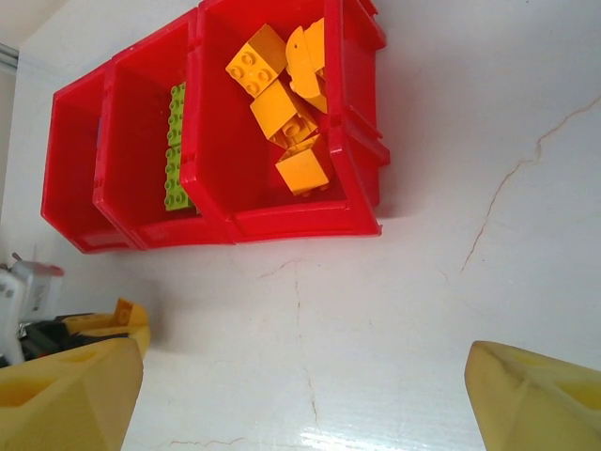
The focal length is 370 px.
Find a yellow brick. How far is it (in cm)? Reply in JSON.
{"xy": [259, 63], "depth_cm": 26.8}
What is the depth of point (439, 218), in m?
0.236
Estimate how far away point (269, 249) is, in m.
0.311
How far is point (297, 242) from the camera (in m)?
0.296
